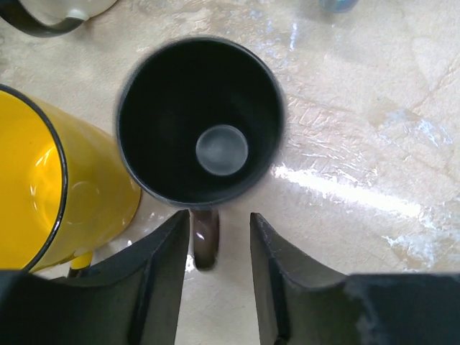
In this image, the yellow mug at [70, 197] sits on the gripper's left.
